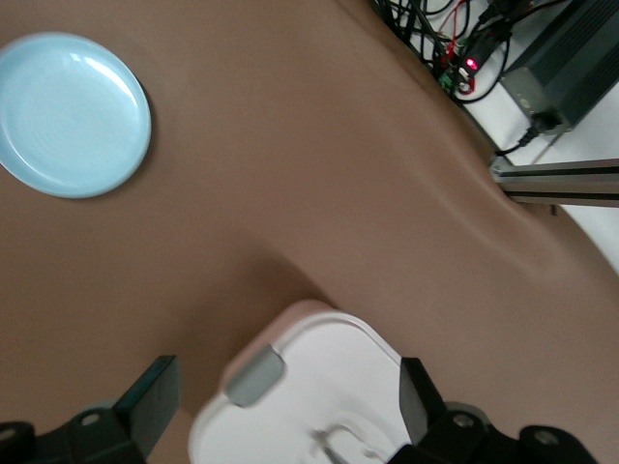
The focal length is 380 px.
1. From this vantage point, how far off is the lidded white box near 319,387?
About 393 millimetres
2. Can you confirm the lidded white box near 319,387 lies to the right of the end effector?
Yep
